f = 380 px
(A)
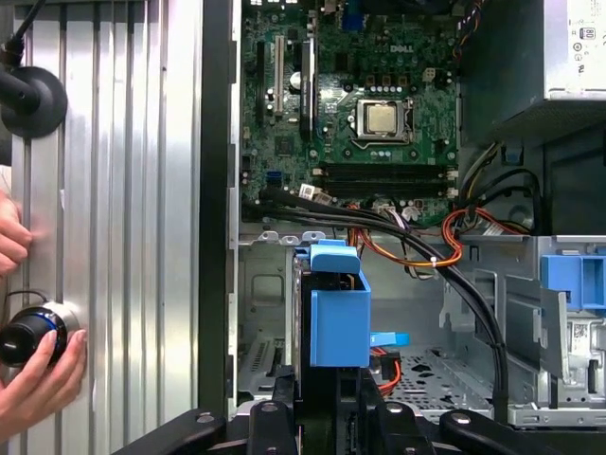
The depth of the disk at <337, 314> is 11.8 cm.
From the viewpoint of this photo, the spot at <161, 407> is 43.6 cm away.
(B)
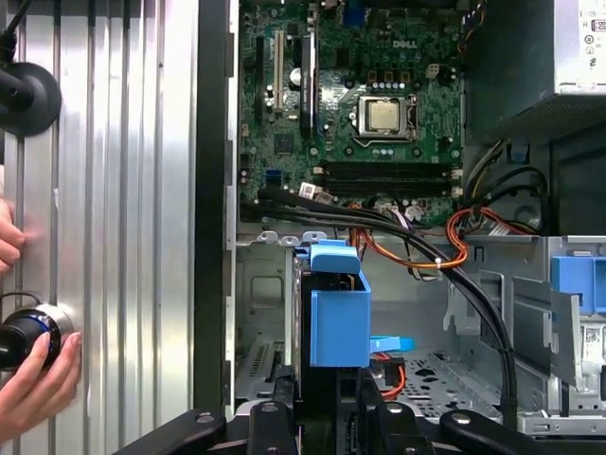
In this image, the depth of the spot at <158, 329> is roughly 42.6 cm.
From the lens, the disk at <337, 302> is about 11.8 cm away.
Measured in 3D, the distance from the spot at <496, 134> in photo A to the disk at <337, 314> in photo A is 34.7 cm.
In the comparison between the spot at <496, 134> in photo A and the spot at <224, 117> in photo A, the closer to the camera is the spot at <224, 117> in photo A.
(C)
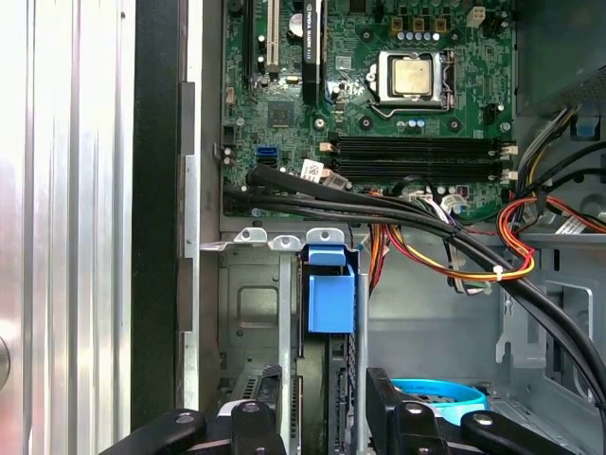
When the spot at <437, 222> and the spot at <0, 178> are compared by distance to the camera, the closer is the spot at <437, 222>.
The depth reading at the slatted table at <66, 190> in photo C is 32.9 cm.
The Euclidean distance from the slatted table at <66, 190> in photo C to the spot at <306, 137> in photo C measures 21.7 cm.
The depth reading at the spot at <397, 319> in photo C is 33.2 cm.
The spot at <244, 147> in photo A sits 41.9 cm from the camera.
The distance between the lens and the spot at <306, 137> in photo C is 31.6 cm.
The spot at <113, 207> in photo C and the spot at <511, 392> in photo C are 38.3 cm apart.
